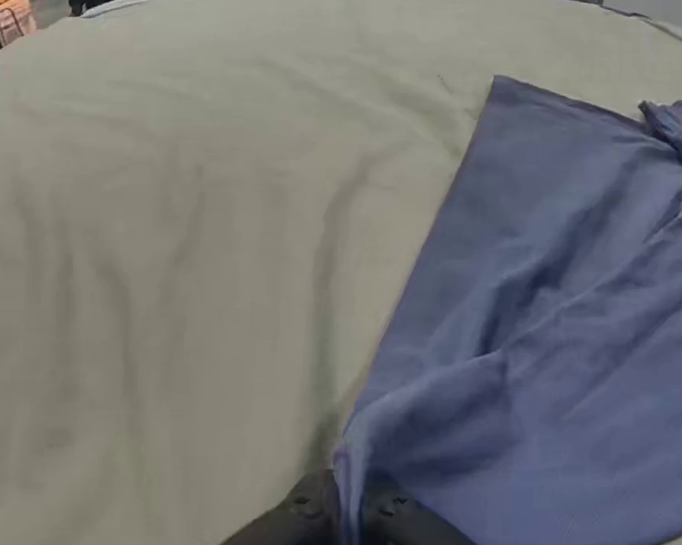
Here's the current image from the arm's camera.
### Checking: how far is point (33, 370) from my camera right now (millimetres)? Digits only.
188

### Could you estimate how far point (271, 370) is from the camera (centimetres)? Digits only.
19

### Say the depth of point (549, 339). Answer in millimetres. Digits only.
190

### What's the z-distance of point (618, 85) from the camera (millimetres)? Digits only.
443

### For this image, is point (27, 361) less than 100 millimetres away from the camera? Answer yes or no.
no

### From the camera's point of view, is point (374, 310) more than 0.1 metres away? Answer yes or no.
yes

